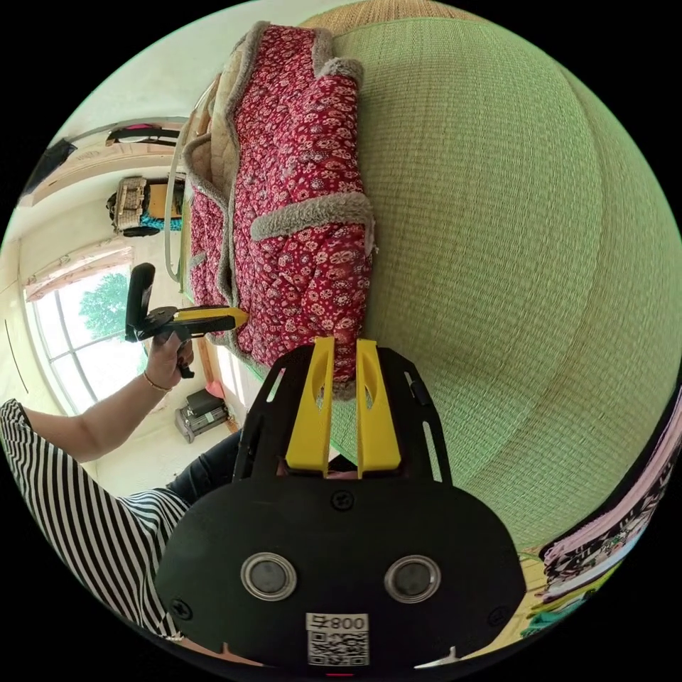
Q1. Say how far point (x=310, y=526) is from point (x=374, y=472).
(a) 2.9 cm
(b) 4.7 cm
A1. a

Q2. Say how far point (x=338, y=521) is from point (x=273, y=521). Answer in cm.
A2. 1.7 cm.

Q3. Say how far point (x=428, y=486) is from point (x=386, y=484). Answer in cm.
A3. 1.3 cm.

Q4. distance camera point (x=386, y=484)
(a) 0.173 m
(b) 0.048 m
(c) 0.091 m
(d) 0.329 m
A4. b

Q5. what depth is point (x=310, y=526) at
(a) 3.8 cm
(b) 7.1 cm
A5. a

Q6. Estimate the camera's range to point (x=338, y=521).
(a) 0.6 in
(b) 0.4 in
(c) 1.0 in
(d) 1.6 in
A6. d

